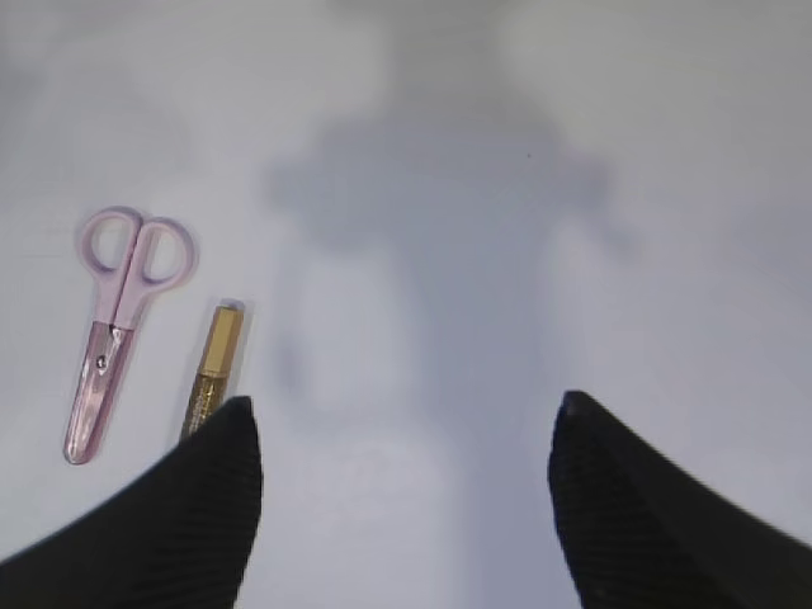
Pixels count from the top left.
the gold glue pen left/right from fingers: Left: 3.4 inches
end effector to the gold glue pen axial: 6.0 inches
